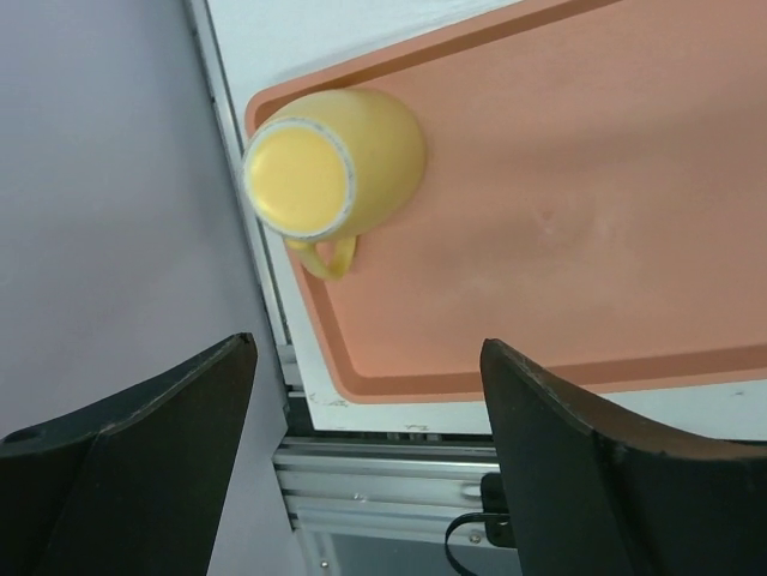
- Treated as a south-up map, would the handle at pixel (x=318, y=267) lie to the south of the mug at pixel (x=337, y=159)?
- No
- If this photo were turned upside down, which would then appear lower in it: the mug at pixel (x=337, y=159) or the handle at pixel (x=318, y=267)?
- The mug
